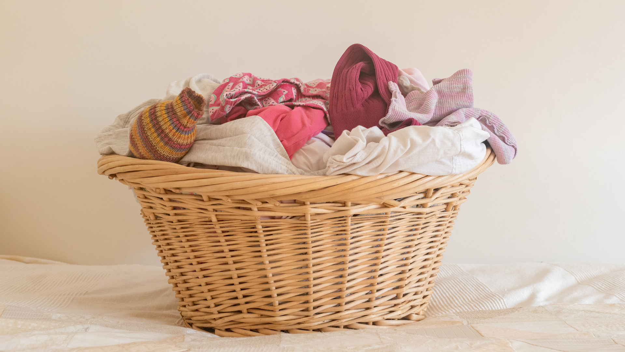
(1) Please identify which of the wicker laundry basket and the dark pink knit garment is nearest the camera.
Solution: the wicker laundry basket
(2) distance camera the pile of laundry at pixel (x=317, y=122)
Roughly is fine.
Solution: about 63 centimetres
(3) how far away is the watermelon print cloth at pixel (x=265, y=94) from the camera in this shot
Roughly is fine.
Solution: about 68 centimetres
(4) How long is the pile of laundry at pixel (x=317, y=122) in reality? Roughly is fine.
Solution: about 56 centimetres
